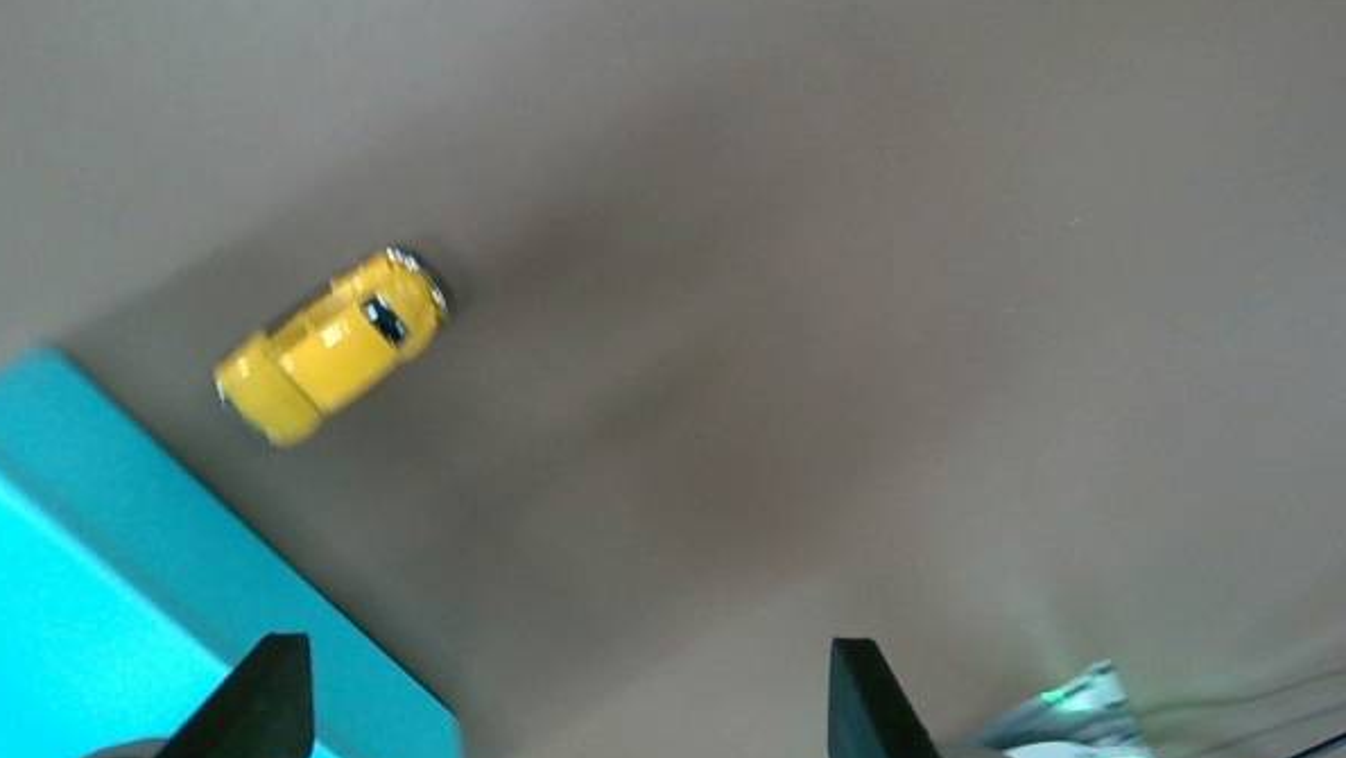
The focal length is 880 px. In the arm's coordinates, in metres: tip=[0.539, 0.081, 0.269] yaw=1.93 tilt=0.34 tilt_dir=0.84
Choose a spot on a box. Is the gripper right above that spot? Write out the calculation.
Box: pixel (35, 562)
Where the gripper would land: (511, 238)
Offset right in the picture ≈ -0.241 m
Offset up in the picture ≈ -0.144 m
Picture right, in the arm's axes = (cos(yaw), sin(yaw)) = (cos(1.93), sin(1.93)) = (-0.352, 0.936)
Picture up, in the arm's axes = (-sin(yaw), cos(yaw)) = (-0.936, -0.352)
Move = offset right * picture right + offset up * picture up = -0.241 * (-0.352, 0.936) + (-0.144) * (-0.936, -0.352) = (0.220, -0.175) m
New position = tip + move = (0.539, 0.081) + (0.220, -0.175) = (0.759, -0.094) m
Length of the move = sqrt(0.220^2 + (-0.175)^2) = 0.281 m
Lined up (within 0.02 m)? 0.281 >= 0.02, so no
